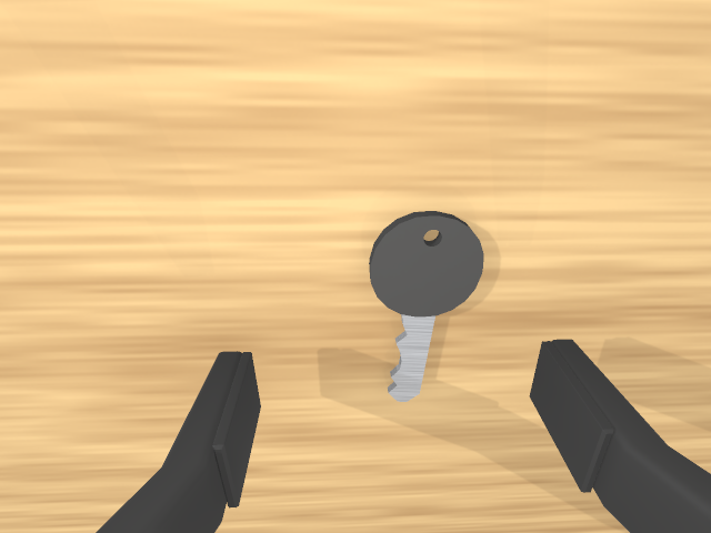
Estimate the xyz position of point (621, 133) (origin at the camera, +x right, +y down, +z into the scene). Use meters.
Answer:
(0.055, -0.027, 0.086)

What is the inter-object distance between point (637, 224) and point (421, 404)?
2.76 inches

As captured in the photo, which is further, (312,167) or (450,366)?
(450,366)

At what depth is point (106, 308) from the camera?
0.321 feet

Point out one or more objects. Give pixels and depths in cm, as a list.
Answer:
- key [422,283]: 9.6 cm

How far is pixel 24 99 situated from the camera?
0.077m

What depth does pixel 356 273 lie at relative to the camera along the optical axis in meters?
0.097

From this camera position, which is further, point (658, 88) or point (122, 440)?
point (122, 440)

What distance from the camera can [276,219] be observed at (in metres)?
0.090

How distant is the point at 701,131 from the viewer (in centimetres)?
8.6

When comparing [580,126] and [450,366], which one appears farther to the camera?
[450,366]

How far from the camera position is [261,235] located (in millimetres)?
92

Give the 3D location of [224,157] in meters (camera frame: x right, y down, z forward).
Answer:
(-0.026, -0.022, 0.083)

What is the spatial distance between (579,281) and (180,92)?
0.318 ft

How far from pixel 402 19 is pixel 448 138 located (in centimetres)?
2.3

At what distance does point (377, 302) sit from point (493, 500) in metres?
0.089

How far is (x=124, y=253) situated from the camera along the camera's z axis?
0.092 m

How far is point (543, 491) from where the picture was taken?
0.139 m
